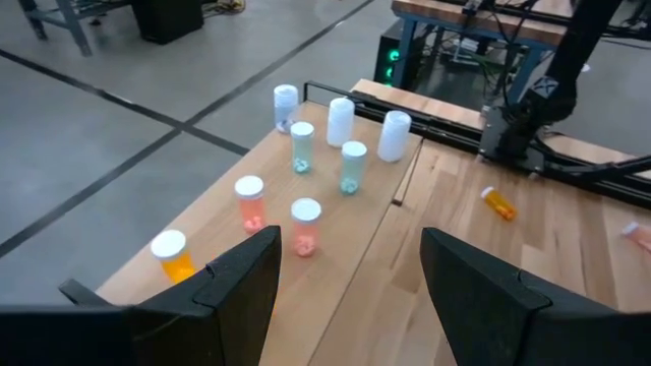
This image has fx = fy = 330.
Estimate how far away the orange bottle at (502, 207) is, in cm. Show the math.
Physical size ≈ 6.8 cm
Edges: (484, 189), (513, 218)
Apparent size = sqrt((513 - 484)^2 + (218 - 189)^2) = 41 px
Depth = focal length * physical size / apparent size = 330 * 6.8 / 41 = 54.7 cm
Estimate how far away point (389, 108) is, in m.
0.786
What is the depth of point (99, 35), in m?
3.086
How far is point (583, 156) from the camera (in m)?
0.699
